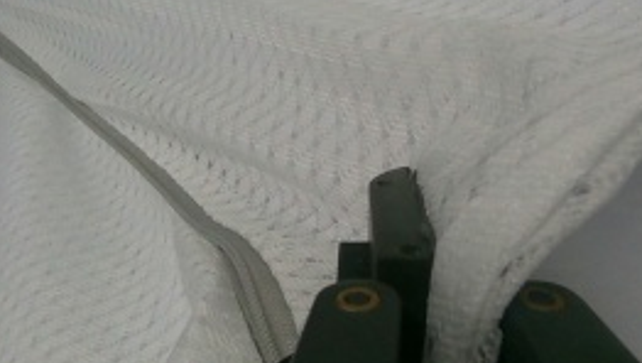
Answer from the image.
How much distance separates the camera from the point at (307, 214)?
A. 9.1 centimetres
B. 15.2 centimetres
B
Taking 20 centimetres as the threshold, is the point at (341, 246) beyond it from the camera?
A. No
B. Yes
A
For this image, determine the depth of the point at (405, 15).
A. 25.3 centimetres
B. 10.0 centimetres
C. 6.3 centimetres
D. 15.9 centimetres
D
